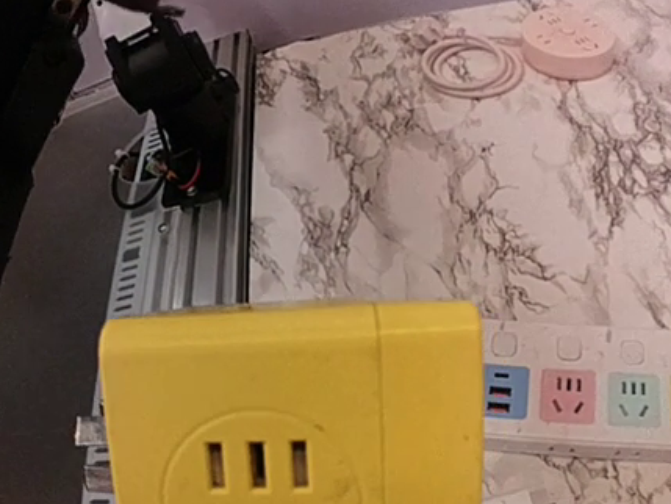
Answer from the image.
What's the range from the camera to the white power strip @ (592, 396)? Roughly is fine.
=> ~29 centimeters
From the white power strip @ (592, 396), how far is point (559, 32)? Roughly is fine.
=> ~38 centimeters
How far back from point (468, 352) is point (2, 409) along the optical axis? Roughly is fine.
=> ~34 centimeters
Estimate how far point (468, 352) lies from point (2, 409) in the physical scene. Roughly is fine.
=> ~49 centimeters
